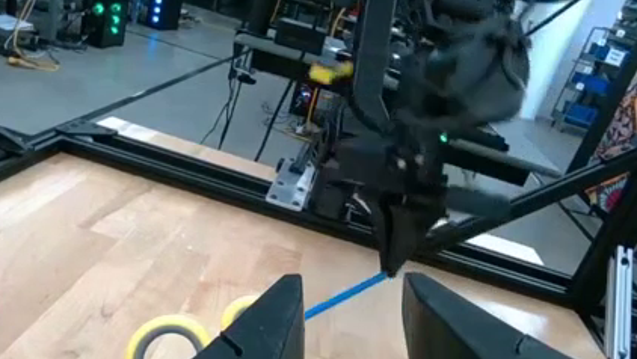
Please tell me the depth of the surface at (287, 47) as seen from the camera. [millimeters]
approximately 1094 mm

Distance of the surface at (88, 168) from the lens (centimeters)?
approximately 62.1 cm

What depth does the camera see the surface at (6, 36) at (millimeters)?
approximately 3613 mm

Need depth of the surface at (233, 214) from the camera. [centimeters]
approximately 62.0 cm

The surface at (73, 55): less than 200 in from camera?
yes

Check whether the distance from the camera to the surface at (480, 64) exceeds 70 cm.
no

